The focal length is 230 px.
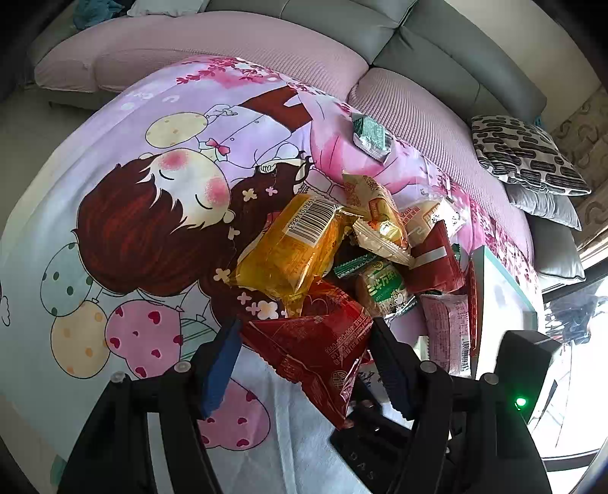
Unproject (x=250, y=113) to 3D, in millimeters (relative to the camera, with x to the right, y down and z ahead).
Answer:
(-62, -176, 232)

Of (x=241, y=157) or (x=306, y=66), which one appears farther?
(x=306, y=66)

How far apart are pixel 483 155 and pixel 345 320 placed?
0.665m

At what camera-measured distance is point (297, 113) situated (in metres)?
0.262

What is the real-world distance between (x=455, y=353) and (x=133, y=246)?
0.302 m

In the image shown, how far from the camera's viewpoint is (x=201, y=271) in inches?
6.58

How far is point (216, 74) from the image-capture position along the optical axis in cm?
24.7

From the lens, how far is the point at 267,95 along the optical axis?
0.259 meters

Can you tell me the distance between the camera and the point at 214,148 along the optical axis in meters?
0.197

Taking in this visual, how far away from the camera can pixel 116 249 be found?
13.9 cm

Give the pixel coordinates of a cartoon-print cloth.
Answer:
(159, 198)

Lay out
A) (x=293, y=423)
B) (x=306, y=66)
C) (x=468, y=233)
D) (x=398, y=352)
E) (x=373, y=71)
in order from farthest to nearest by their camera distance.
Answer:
(x=373, y=71)
(x=306, y=66)
(x=468, y=233)
(x=293, y=423)
(x=398, y=352)

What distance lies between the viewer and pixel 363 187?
8.38 inches

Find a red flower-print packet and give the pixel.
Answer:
(319, 349)

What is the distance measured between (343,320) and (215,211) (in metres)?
0.143

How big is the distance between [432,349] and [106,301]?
0.296 metres

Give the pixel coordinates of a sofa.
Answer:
[418,49]

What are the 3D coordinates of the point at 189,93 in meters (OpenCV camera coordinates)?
(-0.145, -0.215, 0.215)

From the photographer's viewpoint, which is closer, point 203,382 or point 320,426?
point 203,382

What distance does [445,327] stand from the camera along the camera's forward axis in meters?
0.193
